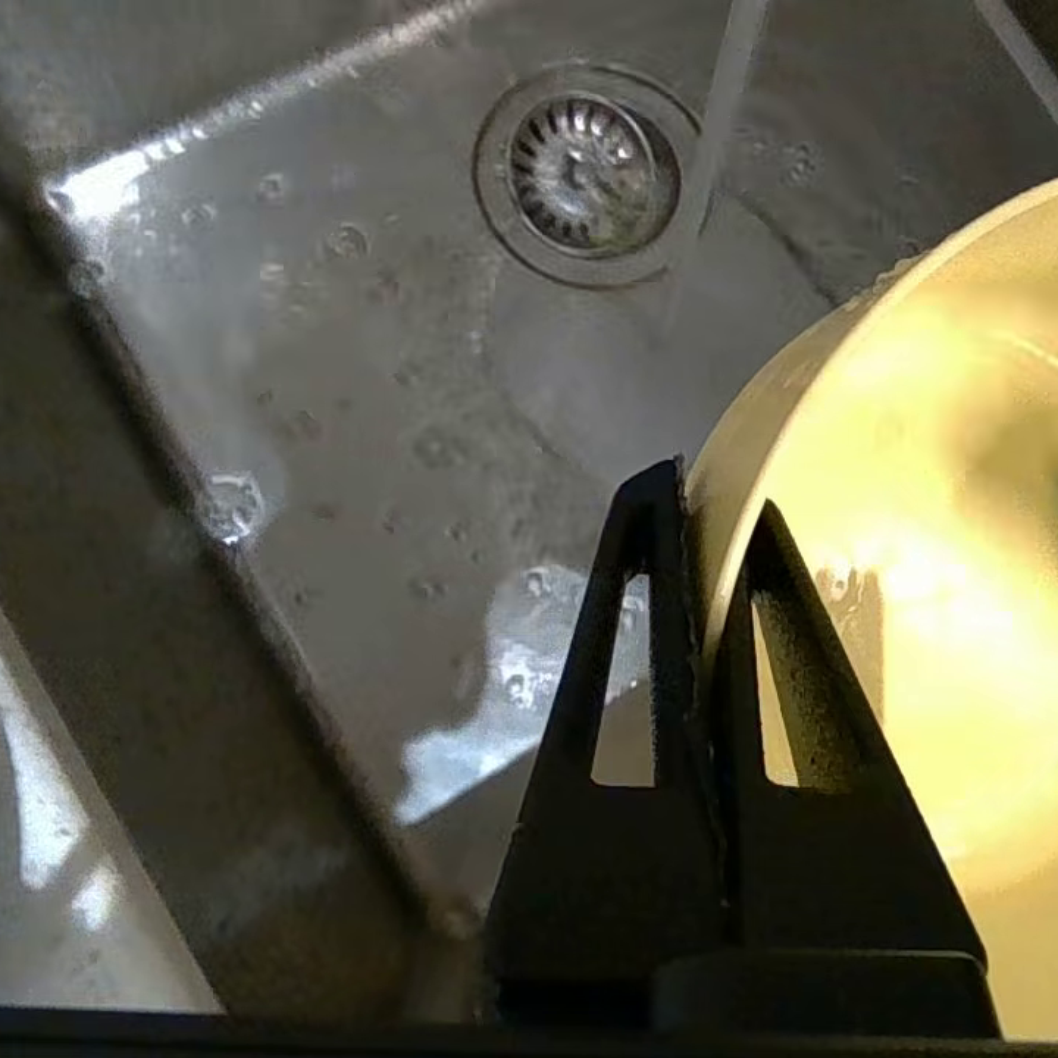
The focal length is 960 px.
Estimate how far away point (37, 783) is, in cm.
19.7
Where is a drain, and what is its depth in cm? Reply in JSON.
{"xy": [585, 137], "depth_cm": 45.8}
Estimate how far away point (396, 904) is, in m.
0.374
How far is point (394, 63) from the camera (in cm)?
45.0
